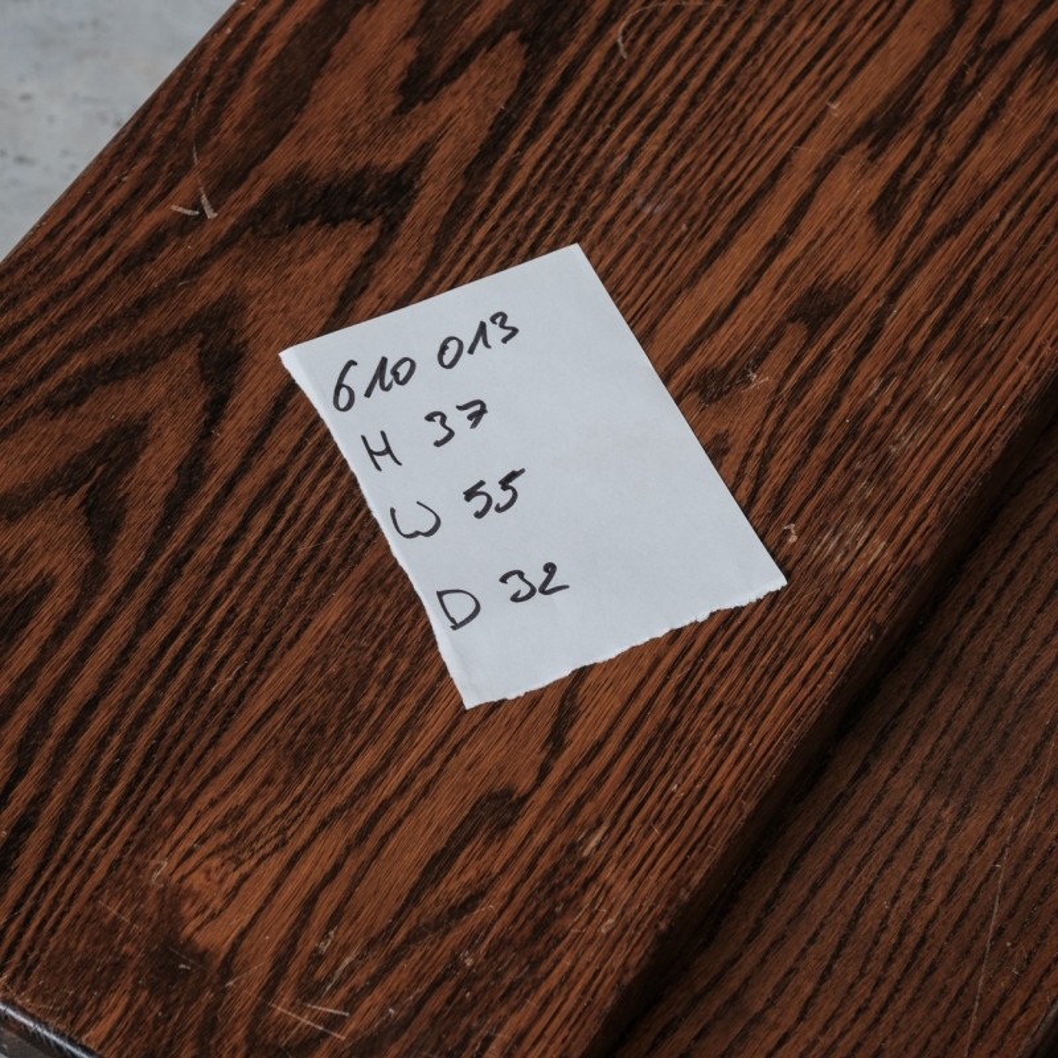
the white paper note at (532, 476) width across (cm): 7.8
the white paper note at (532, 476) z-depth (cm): 56.1
